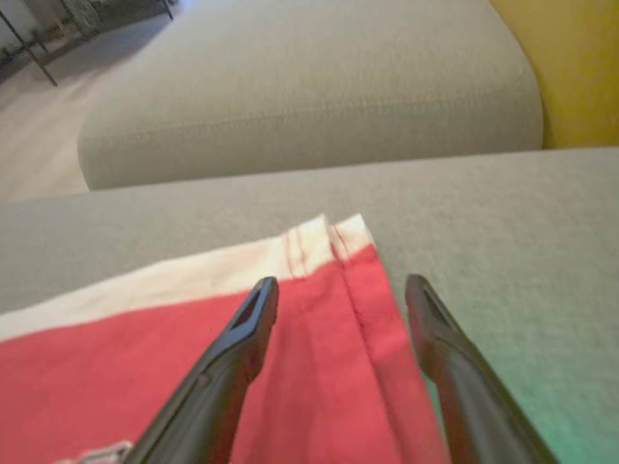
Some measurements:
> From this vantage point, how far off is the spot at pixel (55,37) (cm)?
233.1 centimetres
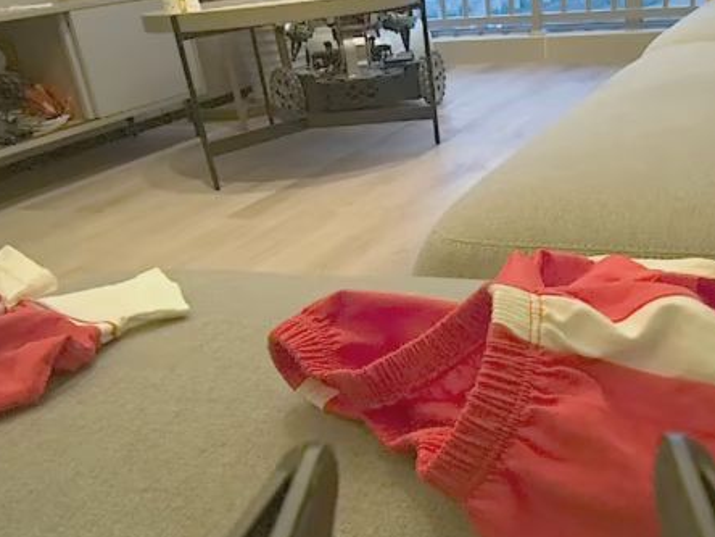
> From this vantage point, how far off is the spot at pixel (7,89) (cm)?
271.9 centimetres
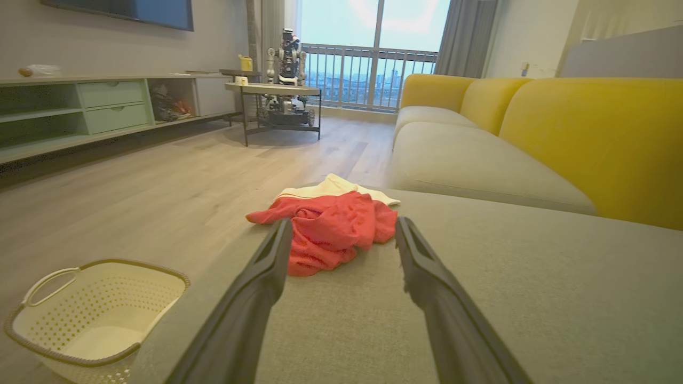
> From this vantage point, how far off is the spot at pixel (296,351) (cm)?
23.6 centimetres
